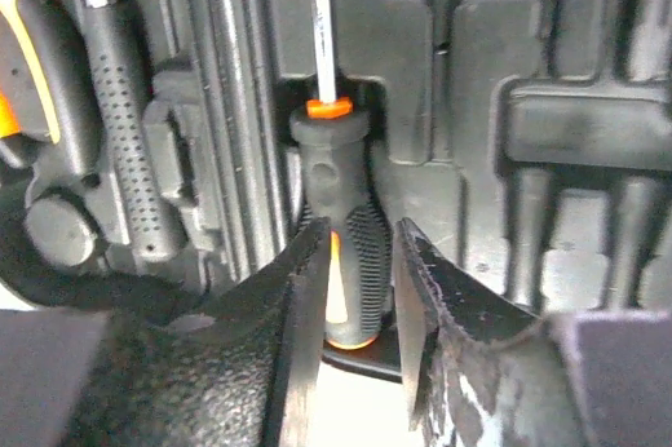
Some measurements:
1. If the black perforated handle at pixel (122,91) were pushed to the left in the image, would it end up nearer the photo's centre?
no
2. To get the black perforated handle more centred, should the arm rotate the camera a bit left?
yes
